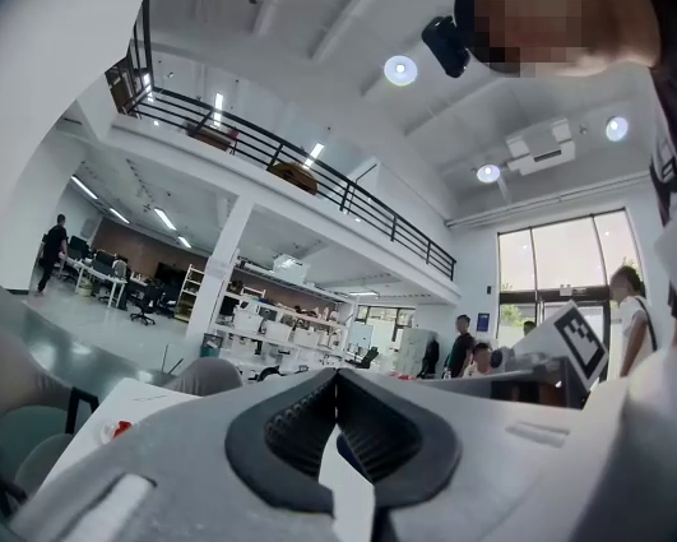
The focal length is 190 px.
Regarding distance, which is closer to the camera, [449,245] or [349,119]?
[349,119]

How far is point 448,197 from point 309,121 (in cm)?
434.6

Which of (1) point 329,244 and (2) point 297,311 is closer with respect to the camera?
(2) point 297,311

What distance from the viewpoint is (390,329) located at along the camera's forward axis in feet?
19.951

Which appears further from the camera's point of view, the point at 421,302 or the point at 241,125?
the point at 421,302

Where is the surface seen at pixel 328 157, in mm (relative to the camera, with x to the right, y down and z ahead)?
(-271, -3031, 4728)

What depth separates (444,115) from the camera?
3.266m

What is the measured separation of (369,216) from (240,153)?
97.85 inches

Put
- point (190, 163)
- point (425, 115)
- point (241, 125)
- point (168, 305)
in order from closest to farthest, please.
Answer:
point (190, 163), point (241, 125), point (425, 115), point (168, 305)

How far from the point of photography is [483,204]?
468.2 centimetres

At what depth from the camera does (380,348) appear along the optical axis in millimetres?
6059

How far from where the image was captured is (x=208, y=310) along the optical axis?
192.2 centimetres

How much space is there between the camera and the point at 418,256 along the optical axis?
3846 mm

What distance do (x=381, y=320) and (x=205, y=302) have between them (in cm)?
561.9

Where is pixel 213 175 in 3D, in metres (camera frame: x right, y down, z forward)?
(-1.564, -1.213, 2.044)

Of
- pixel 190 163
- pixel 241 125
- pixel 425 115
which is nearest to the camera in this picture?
pixel 190 163

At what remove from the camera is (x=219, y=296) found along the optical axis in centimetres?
208.3

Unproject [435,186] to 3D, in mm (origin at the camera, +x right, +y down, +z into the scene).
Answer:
(2707, -2378, 4848)

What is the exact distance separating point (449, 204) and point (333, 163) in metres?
3.594

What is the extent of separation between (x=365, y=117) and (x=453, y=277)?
465.0cm

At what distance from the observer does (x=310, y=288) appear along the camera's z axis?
2749mm

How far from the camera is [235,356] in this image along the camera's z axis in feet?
7.804

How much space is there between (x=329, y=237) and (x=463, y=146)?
418.8 centimetres
